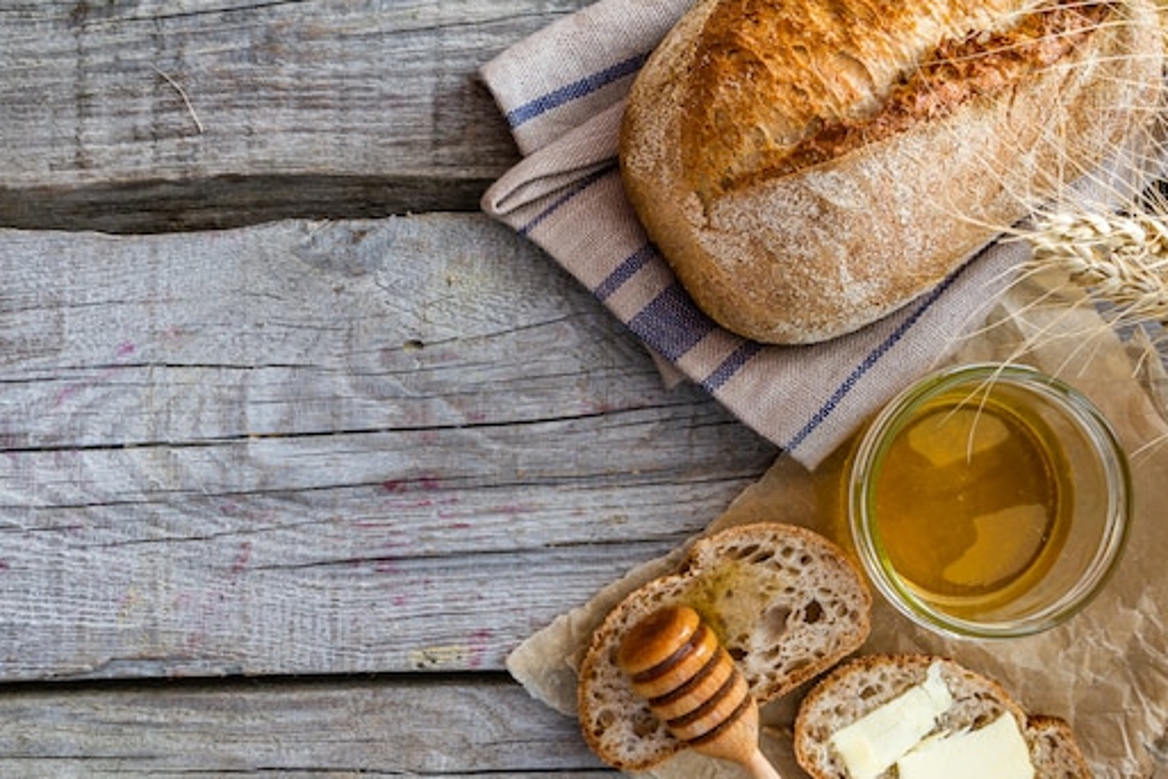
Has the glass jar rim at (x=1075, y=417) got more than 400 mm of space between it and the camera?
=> Yes.
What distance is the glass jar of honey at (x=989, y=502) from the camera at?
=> 62.4 cm.
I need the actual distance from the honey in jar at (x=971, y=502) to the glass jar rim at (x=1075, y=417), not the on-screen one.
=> 4.0 cm.
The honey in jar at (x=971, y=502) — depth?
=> 62.3 cm.
